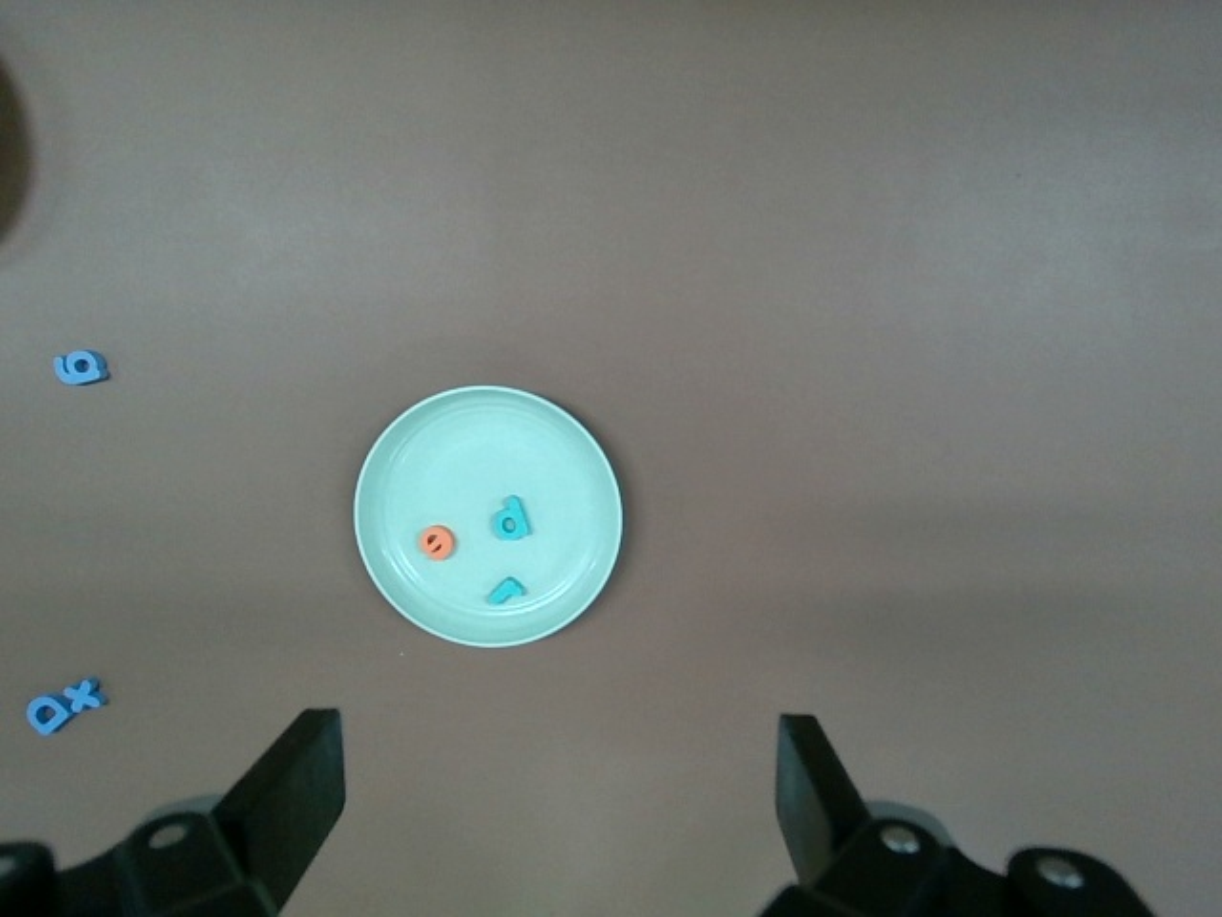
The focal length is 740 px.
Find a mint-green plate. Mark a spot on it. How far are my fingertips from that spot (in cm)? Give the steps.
Where the fingertips would meet: pixel (567, 730), depth ~ 16.4 cm
Mint-green plate: pixel (478, 447), depth ~ 55.8 cm
Forward = object depth - fingertip depth = 55.8 - 16.4 = 39.4 cm
Right of the fingertips ~ -9.3 cm
Down from the fingertips ~ -7.0 cm
Total distance = sqrt(forward**2 + right**2 + down**2) = sqrt(39.4**2 + (-9.3)**2 + (-7.0)**2) = 41.1 cm
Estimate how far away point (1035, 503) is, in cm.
55.9
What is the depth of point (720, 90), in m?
0.518
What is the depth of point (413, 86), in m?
0.522
